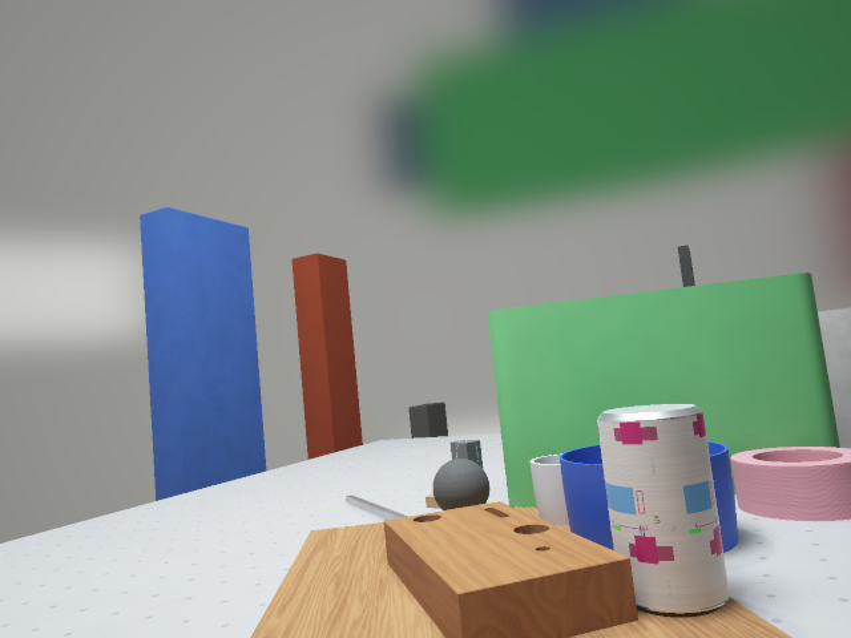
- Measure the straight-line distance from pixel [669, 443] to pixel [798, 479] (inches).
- approximately 10.2 in
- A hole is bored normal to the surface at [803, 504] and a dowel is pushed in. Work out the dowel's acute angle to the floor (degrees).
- approximately 0 deg
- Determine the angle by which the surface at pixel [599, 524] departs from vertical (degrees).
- approximately 3 deg
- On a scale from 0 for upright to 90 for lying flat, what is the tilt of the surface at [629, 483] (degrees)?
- approximately 0 deg
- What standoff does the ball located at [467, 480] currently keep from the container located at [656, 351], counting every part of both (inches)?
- approximately 1.3 in
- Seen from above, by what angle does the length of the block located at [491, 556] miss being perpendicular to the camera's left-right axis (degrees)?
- approximately 16 deg
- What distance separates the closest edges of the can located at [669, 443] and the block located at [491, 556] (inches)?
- approximately 0.2 in
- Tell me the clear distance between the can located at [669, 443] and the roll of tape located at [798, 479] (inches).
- approximately 7.5 in
